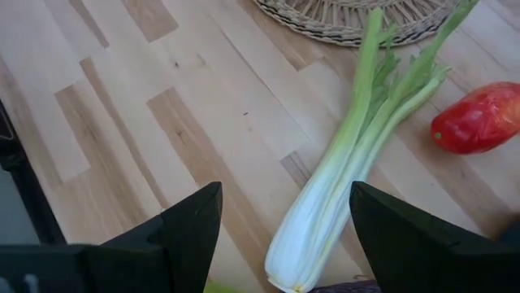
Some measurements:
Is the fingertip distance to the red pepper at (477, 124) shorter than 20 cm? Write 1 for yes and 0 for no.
0
